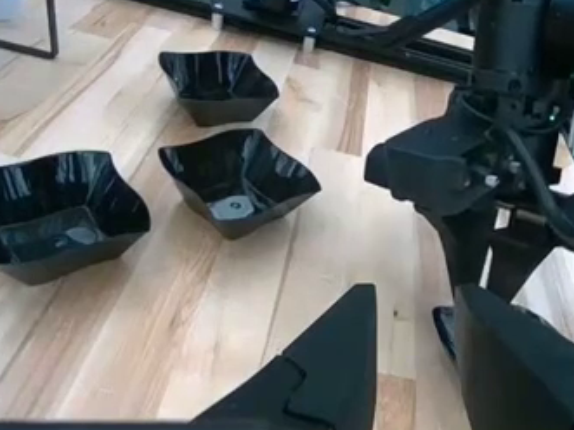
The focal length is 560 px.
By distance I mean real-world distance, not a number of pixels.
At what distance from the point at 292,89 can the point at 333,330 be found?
0.518 meters

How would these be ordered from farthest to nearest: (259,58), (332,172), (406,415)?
(259,58) > (332,172) > (406,415)

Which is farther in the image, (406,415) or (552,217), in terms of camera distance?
(406,415)

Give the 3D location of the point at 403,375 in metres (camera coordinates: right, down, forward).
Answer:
(0.069, 0.094, 0.324)

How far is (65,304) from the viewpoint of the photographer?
1.087ft

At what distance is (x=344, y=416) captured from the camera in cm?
6.2

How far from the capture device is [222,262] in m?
0.374

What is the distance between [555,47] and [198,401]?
0.246 meters

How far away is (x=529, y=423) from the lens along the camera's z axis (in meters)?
0.067

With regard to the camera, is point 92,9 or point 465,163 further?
point 92,9

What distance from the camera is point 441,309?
1.164 feet

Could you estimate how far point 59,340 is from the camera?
31.3 cm

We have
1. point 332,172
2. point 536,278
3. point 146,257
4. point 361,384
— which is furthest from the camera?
point 332,172

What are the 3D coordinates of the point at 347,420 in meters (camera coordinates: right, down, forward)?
(0.007, 0.024, 0.064)

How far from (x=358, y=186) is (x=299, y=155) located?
0.061m

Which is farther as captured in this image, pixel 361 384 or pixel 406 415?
pixel 406 415

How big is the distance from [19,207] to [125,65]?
0.781 ft

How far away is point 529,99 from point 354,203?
0.666 ft

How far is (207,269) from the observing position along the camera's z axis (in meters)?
0.367

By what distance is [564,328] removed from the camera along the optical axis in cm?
37.3

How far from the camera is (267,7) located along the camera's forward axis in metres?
0.669

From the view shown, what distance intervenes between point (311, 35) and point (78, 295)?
1.412 feet

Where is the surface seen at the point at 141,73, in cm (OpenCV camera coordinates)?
(-13.4, -13.3, 55.2)
